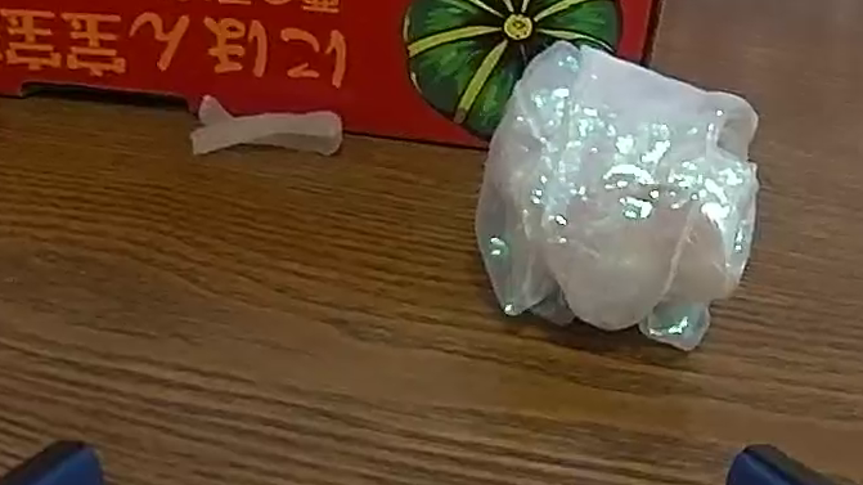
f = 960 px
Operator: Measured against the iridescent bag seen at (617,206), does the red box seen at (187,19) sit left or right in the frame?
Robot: left
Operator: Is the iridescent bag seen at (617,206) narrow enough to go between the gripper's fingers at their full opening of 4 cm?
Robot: no
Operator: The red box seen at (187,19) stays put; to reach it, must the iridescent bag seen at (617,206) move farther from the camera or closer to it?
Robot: farther
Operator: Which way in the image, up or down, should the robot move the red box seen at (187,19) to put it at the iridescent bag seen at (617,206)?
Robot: down
